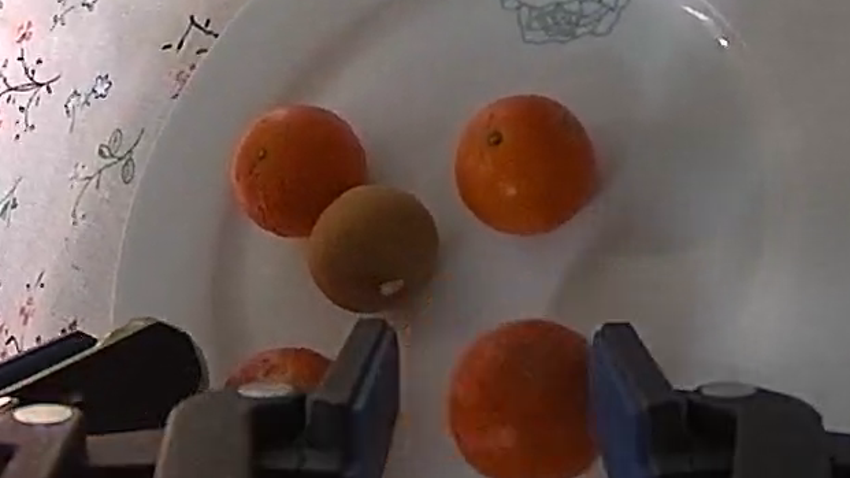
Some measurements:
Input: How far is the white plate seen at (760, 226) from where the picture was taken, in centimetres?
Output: Close to 19.9 cm.
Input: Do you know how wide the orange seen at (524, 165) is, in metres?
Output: I'd put it at 0.030 m.
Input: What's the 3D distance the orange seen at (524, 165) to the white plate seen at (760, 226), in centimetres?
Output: It's about 4.9 cm.
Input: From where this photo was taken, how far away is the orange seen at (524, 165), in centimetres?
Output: 20.6 cm or so.
